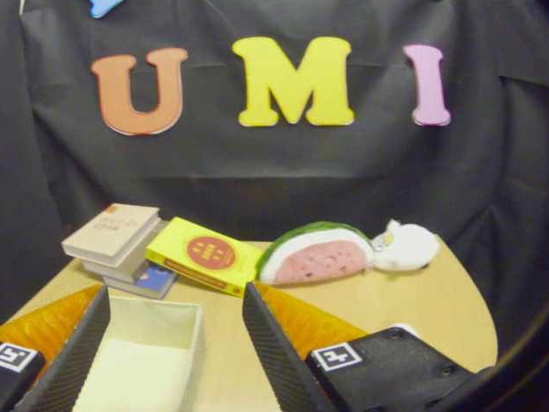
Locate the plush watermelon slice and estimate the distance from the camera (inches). (319, 255), 26.0 in
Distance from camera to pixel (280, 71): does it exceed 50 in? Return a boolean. false
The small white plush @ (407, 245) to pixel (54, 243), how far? 46.8 in
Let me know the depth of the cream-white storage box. 15.3 in
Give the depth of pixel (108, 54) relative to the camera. 26.2 in
